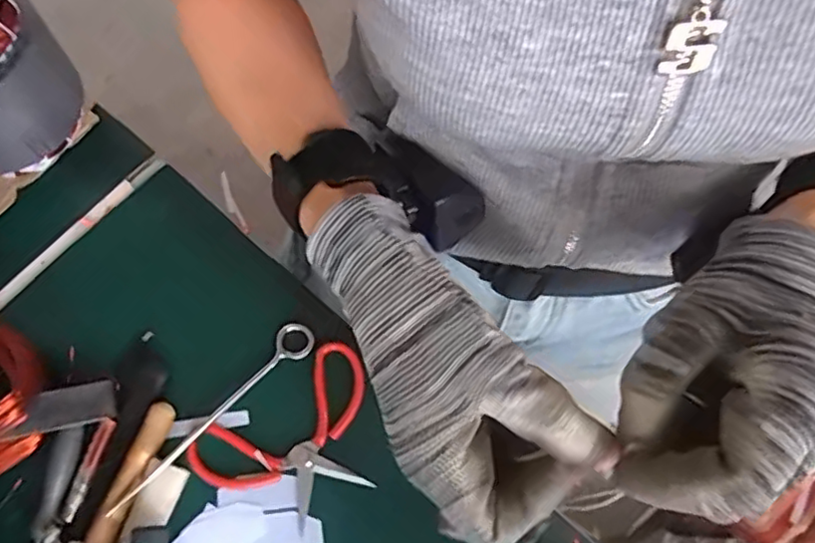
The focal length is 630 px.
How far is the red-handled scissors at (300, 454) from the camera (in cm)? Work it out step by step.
Edge pixels: (197, 476), (359, 357)
Physical size across the view ~ 17.4 cm
Apparent size = sqrt((359 - 197)**2 + (476 - 357)**2) = 201 px
Depth = focal length * physical size / apparent size = 630 * 17.4 / 201 = 54.5 cm
